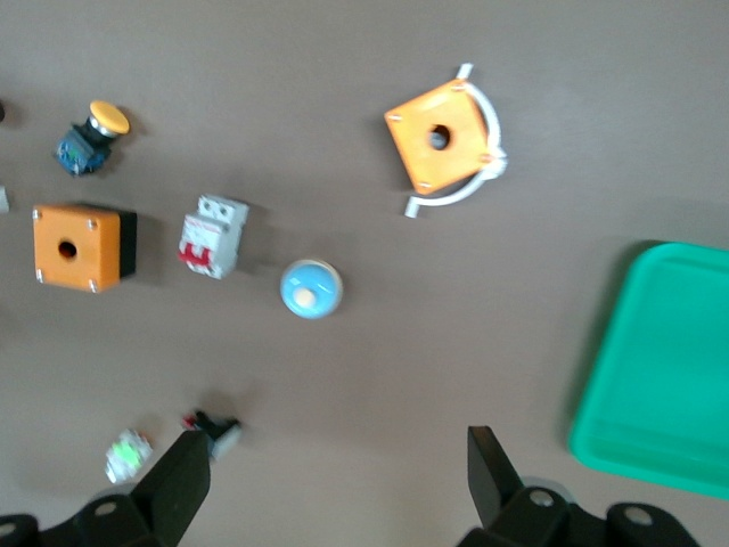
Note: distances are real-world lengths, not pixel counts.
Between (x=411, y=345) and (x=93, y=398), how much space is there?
1.376 ft

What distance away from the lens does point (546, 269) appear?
0.464 m

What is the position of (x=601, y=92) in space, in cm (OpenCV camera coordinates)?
(22.2, -17.3, 41.4)

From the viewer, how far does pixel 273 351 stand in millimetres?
523

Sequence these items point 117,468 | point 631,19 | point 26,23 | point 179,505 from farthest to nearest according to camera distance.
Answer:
point 117,468 > point 26,23 > point 631,19 > point 179,505

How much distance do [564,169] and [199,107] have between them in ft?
1.240

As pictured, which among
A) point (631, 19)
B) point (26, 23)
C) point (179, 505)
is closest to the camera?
point (179, 505)

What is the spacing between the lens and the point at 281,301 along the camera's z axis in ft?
1.658

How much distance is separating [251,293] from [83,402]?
28.7 cm

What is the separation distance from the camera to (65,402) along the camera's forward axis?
0.576 m

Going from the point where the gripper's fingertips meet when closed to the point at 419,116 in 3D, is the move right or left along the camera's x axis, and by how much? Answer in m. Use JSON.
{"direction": "right", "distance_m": 0.056}

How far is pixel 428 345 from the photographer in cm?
50.0

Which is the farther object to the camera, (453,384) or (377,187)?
(453,384)

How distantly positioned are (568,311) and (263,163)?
1.191 feet

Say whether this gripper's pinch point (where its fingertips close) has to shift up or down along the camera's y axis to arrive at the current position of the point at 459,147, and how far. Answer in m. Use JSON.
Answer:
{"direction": "up", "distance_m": 0.171}

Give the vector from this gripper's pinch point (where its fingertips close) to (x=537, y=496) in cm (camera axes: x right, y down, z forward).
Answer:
(5.1, -0.7, -5.9)

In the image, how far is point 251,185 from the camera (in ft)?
1.555

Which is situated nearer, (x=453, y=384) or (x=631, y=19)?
(x=631, y=19)

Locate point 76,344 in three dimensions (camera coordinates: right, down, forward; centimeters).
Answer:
(-36.6, 8.7, 55.0)

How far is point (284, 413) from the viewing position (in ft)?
1.784

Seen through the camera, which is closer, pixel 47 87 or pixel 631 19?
pixel 631 19

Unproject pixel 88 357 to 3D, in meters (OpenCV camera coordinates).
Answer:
(-0.353, 0.104, 0.553)

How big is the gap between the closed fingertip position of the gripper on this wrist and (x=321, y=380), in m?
0.371

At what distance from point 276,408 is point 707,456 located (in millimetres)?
503

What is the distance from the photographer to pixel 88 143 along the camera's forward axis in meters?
0.452

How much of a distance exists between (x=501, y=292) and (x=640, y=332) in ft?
0.507

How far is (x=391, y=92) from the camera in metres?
0.434
